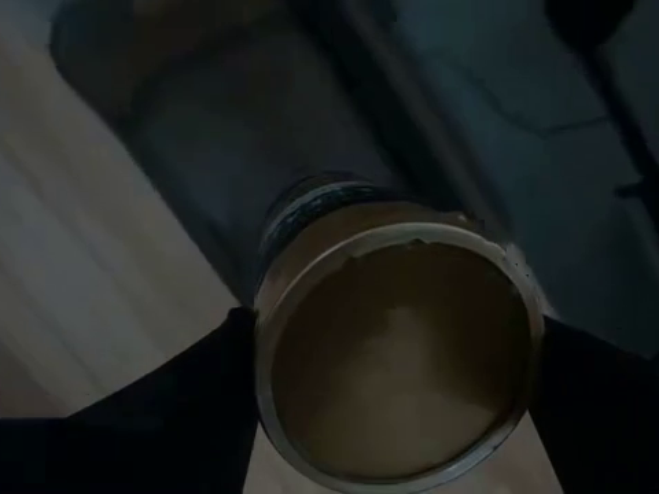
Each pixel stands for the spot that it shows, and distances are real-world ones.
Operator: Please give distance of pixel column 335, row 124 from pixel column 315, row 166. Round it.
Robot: about 3 cm
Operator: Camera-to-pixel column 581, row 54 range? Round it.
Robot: about 129 cm
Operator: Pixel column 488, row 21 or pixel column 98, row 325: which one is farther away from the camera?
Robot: pixel column 488, row 21
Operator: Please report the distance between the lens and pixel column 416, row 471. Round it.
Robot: about 10 cm
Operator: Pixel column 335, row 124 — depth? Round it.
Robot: about 29 cm
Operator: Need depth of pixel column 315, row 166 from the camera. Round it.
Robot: about 28 cm
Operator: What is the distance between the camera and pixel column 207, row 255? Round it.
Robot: about 27 cm
